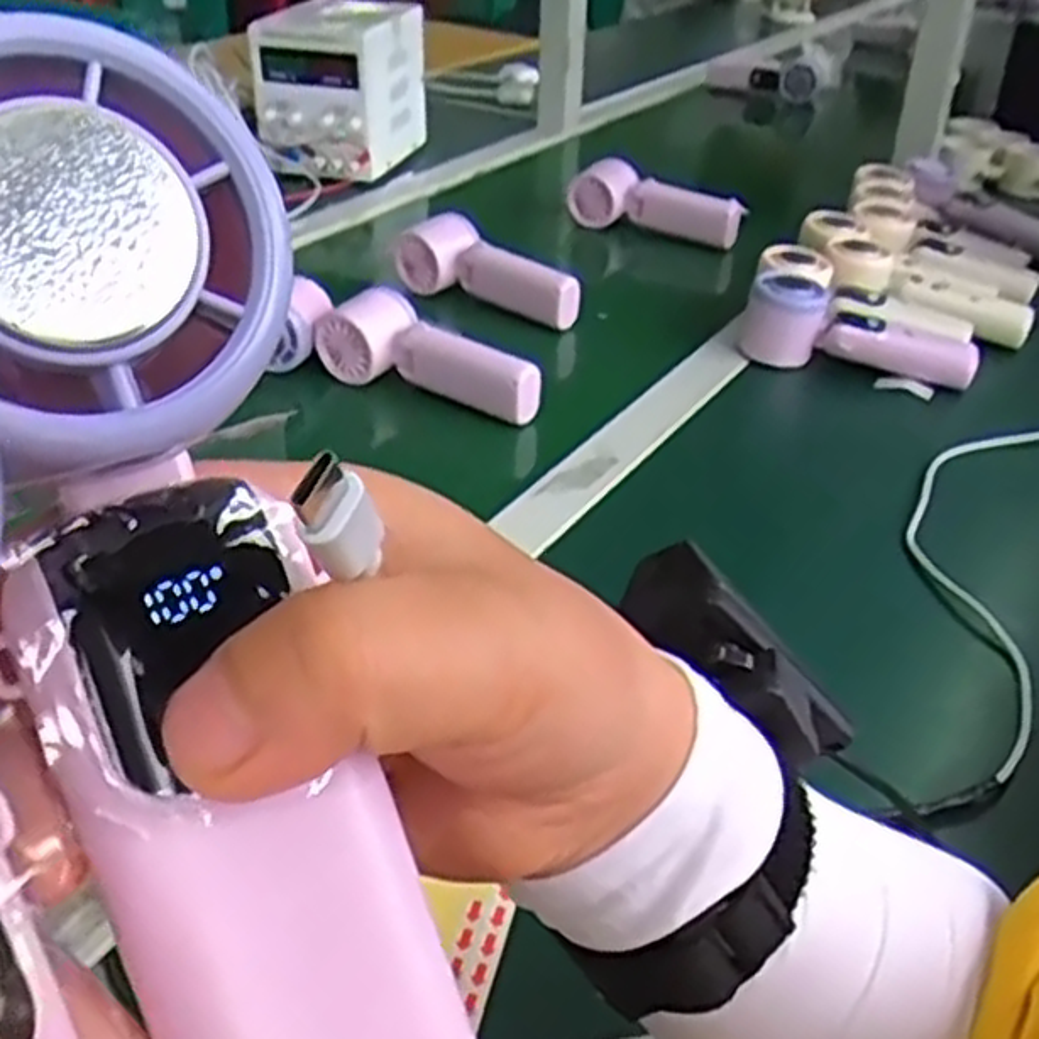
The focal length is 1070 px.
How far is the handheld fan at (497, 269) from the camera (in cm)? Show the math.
Edges: (396, 243), (581, 291)
True size ≈ 15.9 cm
Size in the image = sqrt((581 - 396)^2 + (291 - 243)^2) = 191 px
Distance from the camera = focal length * true size / size in the image = 1070 * 15.9 / 191 = 89.1 cm
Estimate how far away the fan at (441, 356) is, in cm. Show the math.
Edges: (315, 323), (541, 378)
True size ≈ 16.2 cm
Size in the image = sqrt((541 - 315)^2 + (378 - 323)^2) = 233 px
Distance from the camera = focal length * true size / size in the image = 1070 * 16.2 / 233 = 74.4 cm
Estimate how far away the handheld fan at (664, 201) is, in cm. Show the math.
Edges: (568, 186), (745, 215)
True size ≈ 17.8 cm
Size in the image = sqrt((745 - 568)^2 + (215 - 186)^2) = 179 px
Distance from the camera = focal length * true size / size in the image = 1070 * 17.8 / 179 = 106.4 cm
